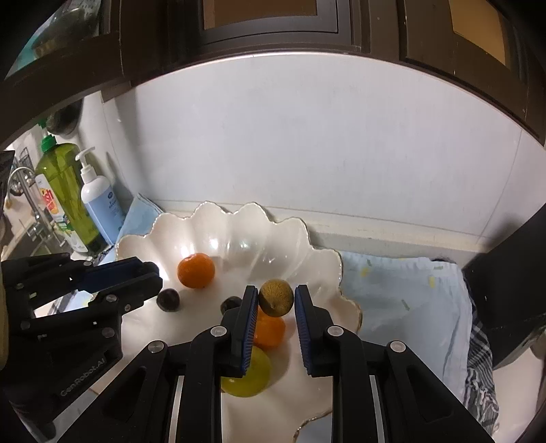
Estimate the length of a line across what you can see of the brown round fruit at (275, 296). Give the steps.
Physical size ~ 2.2 cm
Edges: (274, 317), (277, 279)
Size in the image = sqrt((277 - 274)**2 + (317 - 279)**2) = 38 px
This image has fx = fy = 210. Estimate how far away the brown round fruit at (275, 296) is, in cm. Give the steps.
Depth = focal length * physical size / size in the image = 210 * 2.2 / 38 = 12.2 cm
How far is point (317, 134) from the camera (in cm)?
19.2
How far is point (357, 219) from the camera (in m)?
0.251
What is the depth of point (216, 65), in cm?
15.5
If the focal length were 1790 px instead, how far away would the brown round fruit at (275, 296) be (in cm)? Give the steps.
Depth = focal length * physical size / size in the image = 1790 * 2.2 / 38 = 103.6 cm
